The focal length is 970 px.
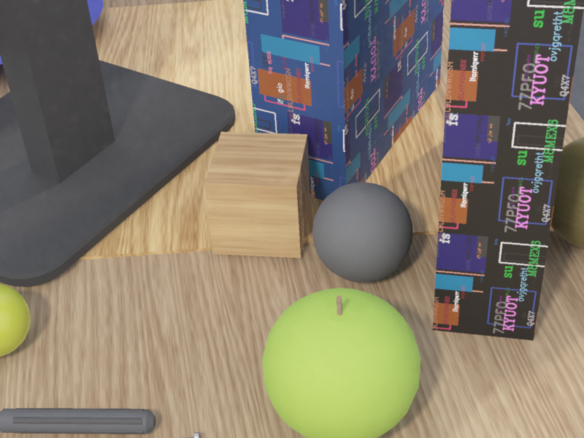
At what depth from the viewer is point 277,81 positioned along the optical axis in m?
0.576

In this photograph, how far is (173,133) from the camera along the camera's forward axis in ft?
2.188

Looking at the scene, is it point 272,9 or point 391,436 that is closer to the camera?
point 391,436

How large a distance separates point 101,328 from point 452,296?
19.4cm

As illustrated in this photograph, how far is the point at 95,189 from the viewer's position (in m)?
0.621

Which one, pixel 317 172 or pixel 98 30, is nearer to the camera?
pixel 317 172

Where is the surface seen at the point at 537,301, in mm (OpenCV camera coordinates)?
(126, 43, 498)

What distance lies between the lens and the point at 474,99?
1.414ft

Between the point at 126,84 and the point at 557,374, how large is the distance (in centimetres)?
38.7

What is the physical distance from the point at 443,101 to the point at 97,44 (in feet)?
0.948

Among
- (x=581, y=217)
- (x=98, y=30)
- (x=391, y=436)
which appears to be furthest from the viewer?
(x=98, y=30)

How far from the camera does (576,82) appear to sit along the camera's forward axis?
188.8 centimetres

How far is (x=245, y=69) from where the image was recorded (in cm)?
75.0

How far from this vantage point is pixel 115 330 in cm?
53.9

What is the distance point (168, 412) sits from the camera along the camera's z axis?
491 mm

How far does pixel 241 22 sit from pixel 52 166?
0.254m

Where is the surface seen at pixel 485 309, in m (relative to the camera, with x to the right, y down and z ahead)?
(0.101, 0.047, 0.508)

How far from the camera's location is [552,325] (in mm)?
525

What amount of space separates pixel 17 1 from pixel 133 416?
0.805 ft

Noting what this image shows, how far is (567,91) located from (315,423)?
0.183 meters

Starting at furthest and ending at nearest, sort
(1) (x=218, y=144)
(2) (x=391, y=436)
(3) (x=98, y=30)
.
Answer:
(3) (x=98, y=30) → (1) (x=218, y=144) → (2) (x=391, y=436)

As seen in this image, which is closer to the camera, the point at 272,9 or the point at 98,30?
the point at 272,9

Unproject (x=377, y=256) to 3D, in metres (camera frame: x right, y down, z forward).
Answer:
(0.046, 0.020, 0.525)
